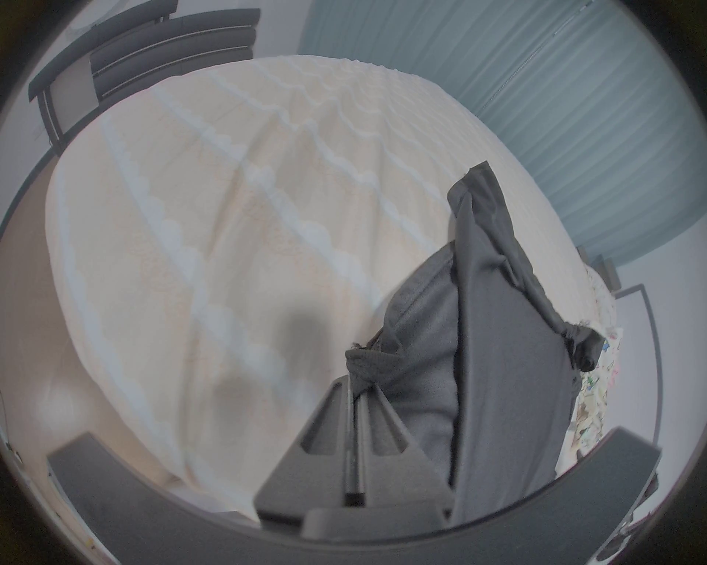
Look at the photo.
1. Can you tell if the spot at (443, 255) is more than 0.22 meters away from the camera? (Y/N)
N
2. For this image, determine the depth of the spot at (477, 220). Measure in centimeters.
19.4 centimeters.
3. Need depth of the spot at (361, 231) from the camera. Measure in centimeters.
13.4 centimeters or so.
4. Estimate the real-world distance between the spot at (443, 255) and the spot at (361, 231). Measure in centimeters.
~7.3 centimeters
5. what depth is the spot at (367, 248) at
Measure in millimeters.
It's about 131 millimeters away.
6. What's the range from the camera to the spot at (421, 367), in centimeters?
That's 10.5 centimeters.
